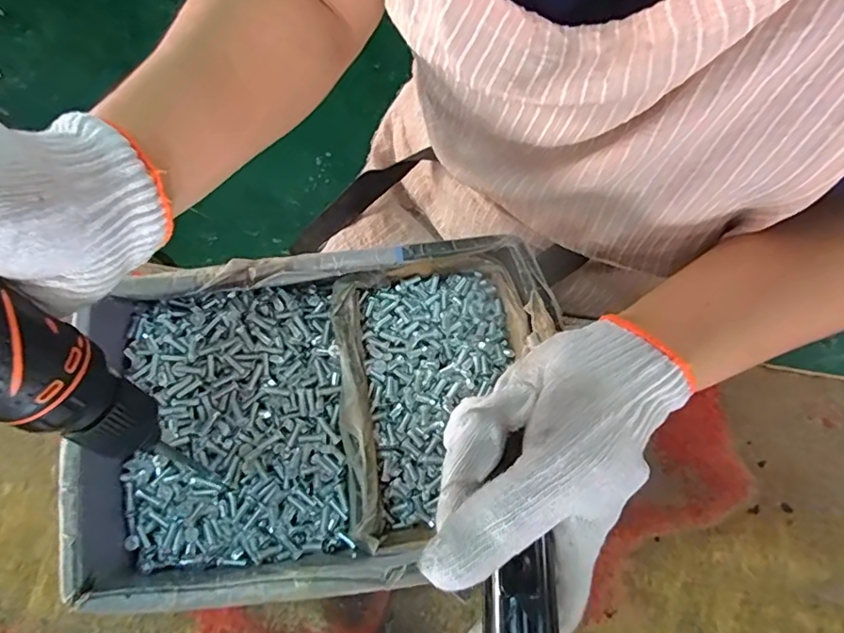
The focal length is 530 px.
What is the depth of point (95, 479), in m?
0.27
